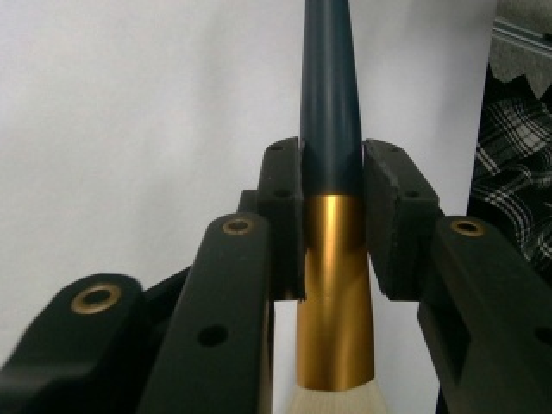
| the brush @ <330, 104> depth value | 93 millimeters. |
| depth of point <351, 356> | 86 millimeters. |
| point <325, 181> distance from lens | 90 millimeters. |
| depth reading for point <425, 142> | 203 millimeters. |
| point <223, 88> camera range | 207 millimeters. |
